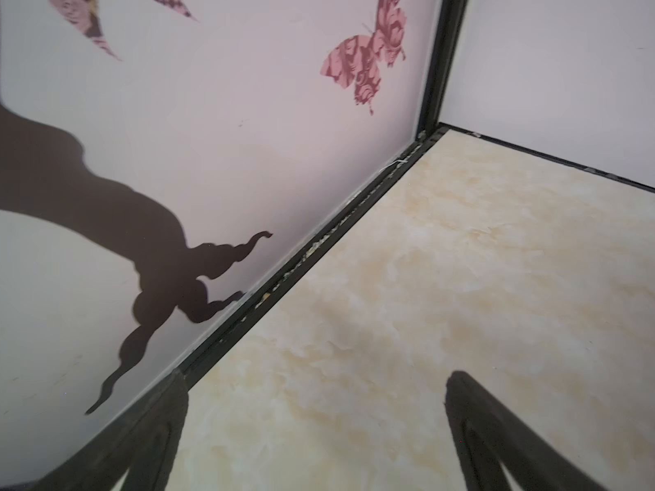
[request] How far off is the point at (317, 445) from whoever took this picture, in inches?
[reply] 9.1 in.
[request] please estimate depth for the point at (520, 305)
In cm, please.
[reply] 30.3 cm.
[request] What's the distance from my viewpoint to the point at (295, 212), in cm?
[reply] 38.0 cm.
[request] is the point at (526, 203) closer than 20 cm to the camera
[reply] No.
